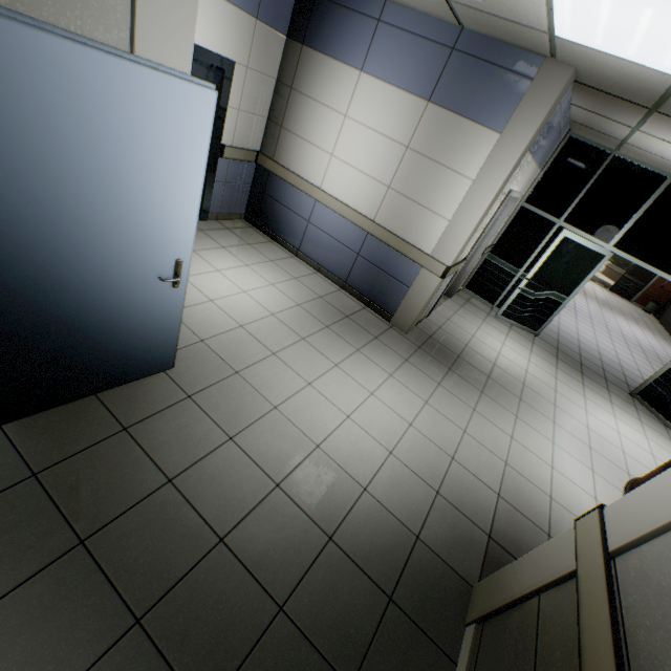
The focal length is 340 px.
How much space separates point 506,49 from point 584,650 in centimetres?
466

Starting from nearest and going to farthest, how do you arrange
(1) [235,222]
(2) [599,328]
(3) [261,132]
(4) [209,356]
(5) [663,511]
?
(5) [663,511] < (4) [209,356] < (3) [261,132] < (1) [235,222] < (2) [599,328]

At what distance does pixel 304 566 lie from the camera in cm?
207

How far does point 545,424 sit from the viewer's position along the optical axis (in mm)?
4461

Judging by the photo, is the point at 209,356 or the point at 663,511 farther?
the point at 209,356

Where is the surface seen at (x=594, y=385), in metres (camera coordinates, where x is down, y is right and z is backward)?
(0.92, 4.79, -6.19)

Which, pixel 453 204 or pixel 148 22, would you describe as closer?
pixel 148 22

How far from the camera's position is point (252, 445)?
101 inches

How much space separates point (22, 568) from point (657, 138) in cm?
677

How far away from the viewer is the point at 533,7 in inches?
97.2

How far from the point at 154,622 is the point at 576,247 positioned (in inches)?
293

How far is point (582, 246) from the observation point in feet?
19.7

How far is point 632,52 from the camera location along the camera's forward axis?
7.94ft

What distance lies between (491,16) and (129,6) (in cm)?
303

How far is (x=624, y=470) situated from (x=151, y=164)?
5.94 metres

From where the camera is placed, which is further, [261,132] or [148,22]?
[261,132]

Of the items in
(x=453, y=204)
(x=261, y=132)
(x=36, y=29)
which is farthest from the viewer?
(x=261, y=132)

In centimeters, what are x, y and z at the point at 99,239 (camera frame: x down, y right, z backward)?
(-50, -124, -175)

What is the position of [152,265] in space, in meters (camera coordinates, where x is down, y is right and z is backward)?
(-0.43, -1.13, -2.08)

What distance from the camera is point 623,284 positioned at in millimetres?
16328

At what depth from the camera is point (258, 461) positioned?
2.49 metres

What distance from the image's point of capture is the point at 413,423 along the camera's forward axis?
3.48m

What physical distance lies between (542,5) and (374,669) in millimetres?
4371
